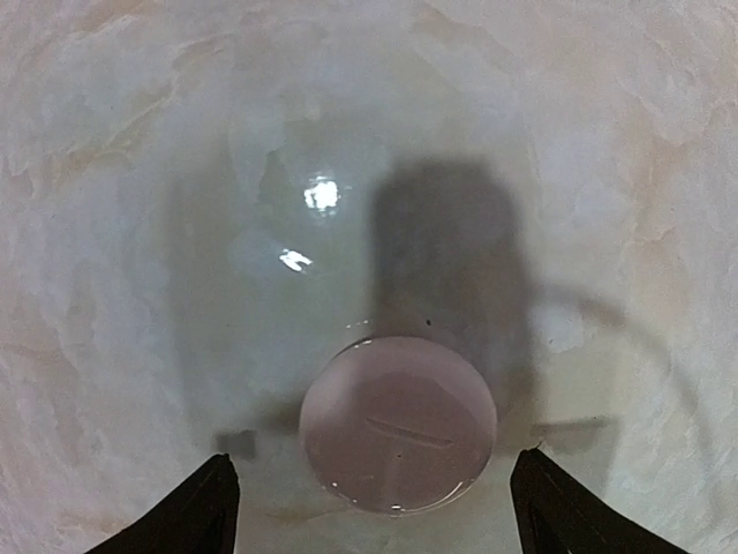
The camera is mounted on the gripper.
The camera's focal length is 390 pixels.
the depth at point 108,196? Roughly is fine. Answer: 98 millimetres.
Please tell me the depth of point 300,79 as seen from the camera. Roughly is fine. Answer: 93 millimetres.
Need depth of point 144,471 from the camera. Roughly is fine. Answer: 110 millimetres.
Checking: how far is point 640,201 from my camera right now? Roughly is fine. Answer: 95 millimetres.
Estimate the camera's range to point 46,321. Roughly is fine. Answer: 104 millimetres.
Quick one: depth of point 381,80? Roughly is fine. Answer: 93 millimetres.
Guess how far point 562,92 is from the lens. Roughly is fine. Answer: 92 millimetres.
